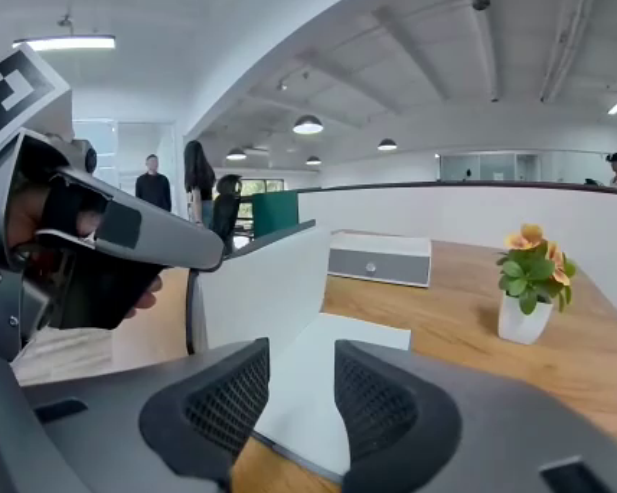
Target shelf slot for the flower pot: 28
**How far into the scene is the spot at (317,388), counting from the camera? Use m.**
0.19 metres

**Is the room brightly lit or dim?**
The room is brightly lit.

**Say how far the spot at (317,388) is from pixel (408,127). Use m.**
4.17 metres

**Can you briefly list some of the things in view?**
A potted plant, a table, a white-and-grey box, people and ceiling lamps.

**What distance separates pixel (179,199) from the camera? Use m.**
2.62 metres

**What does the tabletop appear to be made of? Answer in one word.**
Wood

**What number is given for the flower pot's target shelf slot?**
The flower pot's target shelf slot is 28.

